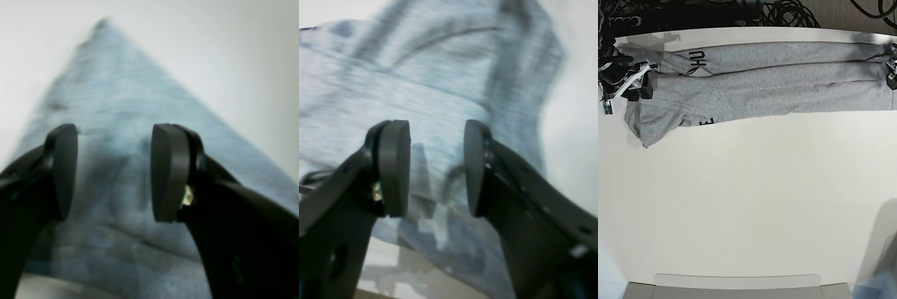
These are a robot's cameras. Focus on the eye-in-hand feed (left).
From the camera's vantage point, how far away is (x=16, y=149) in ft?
0.483

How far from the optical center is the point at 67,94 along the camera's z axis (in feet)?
0.543

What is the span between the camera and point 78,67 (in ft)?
0.559

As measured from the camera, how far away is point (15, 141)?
0.483 feet

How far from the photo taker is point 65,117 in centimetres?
16.4
